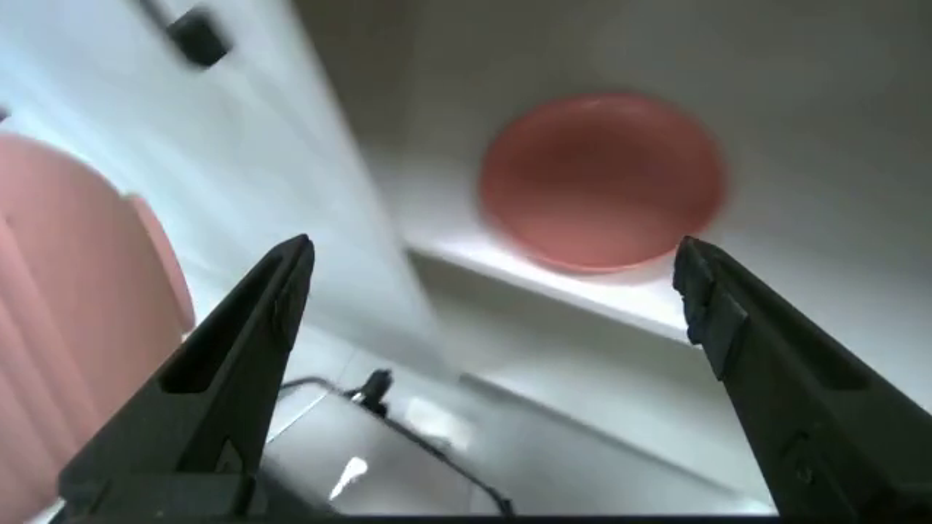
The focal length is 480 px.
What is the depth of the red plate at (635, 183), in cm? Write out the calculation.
Real size: about 17.6 cm
Opposite edges: (478, 183), (725, 183)
Apparent size = 725 - 478 = 247 px
Depth = focal length * real size / apparent size = 480 * 17.6 / 247 = 34.2 cm
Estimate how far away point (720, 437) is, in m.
0.493
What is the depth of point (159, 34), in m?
0.208
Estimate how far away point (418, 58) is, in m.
0.460
